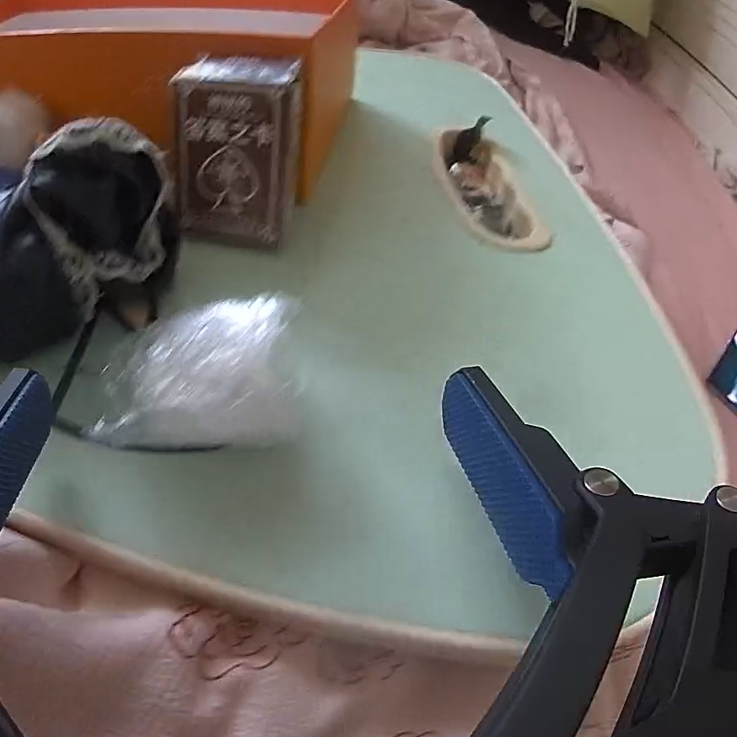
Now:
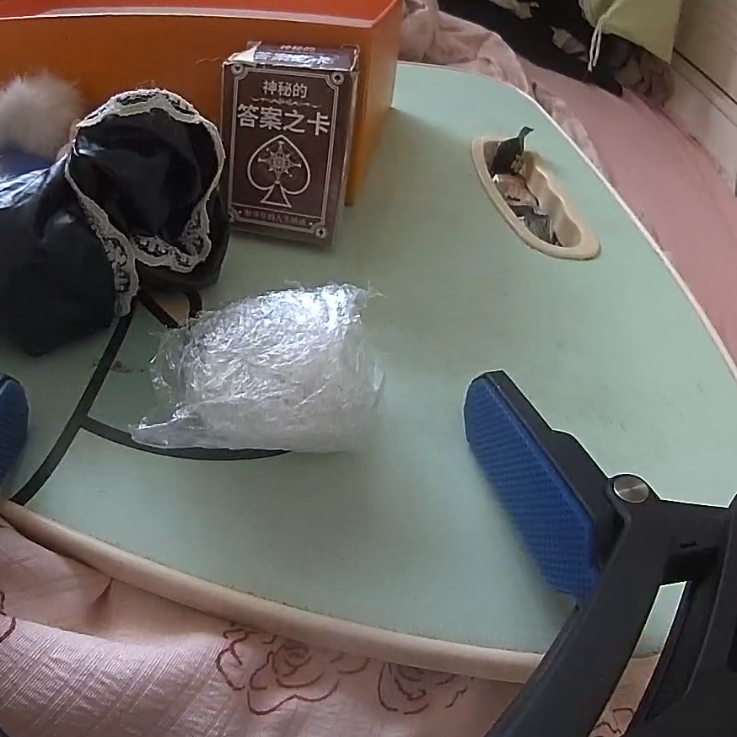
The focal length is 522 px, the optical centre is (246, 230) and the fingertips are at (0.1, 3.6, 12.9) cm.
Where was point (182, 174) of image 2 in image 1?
[129, 195]
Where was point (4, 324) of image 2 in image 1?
out of view
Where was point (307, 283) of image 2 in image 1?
[243, 294]
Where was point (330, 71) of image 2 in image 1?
[270, 85]
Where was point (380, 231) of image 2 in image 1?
[330, 230]
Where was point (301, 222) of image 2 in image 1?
[249, 227]
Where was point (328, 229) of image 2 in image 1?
[275, 233]
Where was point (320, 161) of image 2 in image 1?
[265, 170]
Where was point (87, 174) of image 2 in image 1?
[43, 200]
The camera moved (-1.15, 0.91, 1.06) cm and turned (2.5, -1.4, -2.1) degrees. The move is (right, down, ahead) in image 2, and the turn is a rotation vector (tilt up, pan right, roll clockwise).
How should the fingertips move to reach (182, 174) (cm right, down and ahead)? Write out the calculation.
In image 1: (129, 195)
Lens distortion: small
With the camera's turn undone = (129, 195) rotated by (-2.5, 1.4, 2.1) degrees = (143, 214)
Parallax in y = 214 − 174 = 40 px
Pixels from centre = 214 − 230 = -16 px
Depth = (focal length × move down − pixels from centre × move ahead) ÷ parallax = (522 × 0.91 − (-16) × 1.06) ÷ 40 = (475.02 − (-16.96)) ÷ 40 = 491.98 ÷ 40 = 12.3 cm
Right of the camera = (x − centre x) × depth ÷ focal length = (182 − 246) × 12.3 ÷ 522 = -1.5 cm
Down from the camera = (y − centre y) × depth ÷ focal length = (174 − 230) × 12.3 ÷ 522 = -1.3 cm
Offset = (right, down, depth) − fingertips = (-1.5, -1.3, 12.3) − (0.1, 3.6, 12.9) = (-1.6, -4.9, -0.6) cm
Between the fingers? no
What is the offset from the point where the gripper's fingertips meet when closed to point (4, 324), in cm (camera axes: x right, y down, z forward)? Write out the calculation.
In image 1: out of view, so can't triangulate
Depth by eye ≈ 11.9 cm
Right of the camera ≈ -6.1 cm
Down from the camera ≈ 2.3 cm
Offset = (right, down, depth) − fingertips = (-6.1, 2.3, 11.9) − (0.1, 3.6, 12.9) = (-6.2, -1.3, -1.0) cm
Between the fingers? no
